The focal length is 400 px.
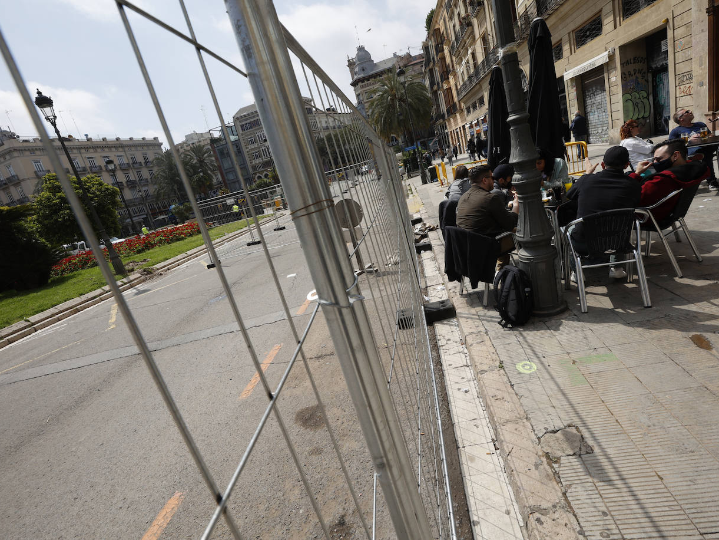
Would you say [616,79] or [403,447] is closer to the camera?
[403,447]

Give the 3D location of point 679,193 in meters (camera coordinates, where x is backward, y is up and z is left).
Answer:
(-3.86, 0.76, -3.17)

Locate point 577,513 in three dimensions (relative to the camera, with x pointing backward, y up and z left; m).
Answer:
(-1.88, -1.17, -1.05)

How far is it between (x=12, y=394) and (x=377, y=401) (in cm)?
664

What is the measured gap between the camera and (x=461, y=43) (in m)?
33.2

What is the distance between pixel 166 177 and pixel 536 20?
37.5 m

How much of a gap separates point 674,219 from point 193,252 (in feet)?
49.2

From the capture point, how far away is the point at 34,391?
212 inches

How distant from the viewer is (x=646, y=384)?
101 inches

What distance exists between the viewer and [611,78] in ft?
48.8

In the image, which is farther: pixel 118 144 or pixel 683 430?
pixel 683 430

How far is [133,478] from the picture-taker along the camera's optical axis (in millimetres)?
3125

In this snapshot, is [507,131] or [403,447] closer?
[403,447]

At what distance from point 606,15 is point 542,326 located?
53.7 feet

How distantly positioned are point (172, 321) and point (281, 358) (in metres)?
3.45

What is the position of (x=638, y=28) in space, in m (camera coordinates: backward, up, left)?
(-12.81, 7.93, -9.15)

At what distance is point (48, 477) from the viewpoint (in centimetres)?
340

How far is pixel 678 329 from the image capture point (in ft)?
9.97

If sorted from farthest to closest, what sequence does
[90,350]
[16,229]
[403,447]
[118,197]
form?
[118,197]
[16,229]
[90,350]
[403,447]

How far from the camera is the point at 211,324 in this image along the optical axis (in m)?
6.46

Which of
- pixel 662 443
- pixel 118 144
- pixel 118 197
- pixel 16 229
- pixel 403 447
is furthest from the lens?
pixel 118 197

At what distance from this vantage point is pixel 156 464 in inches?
128

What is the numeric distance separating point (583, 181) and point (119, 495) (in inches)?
196
